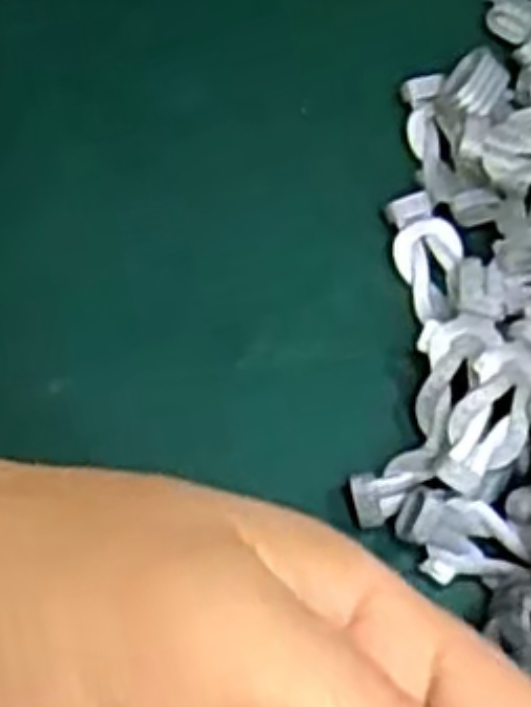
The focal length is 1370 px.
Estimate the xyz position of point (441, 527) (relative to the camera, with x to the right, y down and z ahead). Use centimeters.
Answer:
(3.1, 3.1, 24.3)

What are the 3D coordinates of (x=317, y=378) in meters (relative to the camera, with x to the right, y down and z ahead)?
(0.010, 0.005, 0.262)

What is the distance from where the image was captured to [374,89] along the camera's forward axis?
0.916ft

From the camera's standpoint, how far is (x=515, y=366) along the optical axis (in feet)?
0.80

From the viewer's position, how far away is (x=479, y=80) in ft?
0.87

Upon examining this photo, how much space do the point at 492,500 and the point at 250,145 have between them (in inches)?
3.42

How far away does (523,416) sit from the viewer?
243 millimetres

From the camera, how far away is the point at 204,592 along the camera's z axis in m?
0.16

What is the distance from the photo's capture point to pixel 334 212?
0.27 meters

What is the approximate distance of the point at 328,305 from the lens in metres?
0.27

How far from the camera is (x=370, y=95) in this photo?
0.28 meters

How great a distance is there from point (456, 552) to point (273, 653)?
9.4 cm

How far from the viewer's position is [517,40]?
282mm

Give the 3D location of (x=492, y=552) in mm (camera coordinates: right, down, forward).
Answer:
(41, 36, 247)
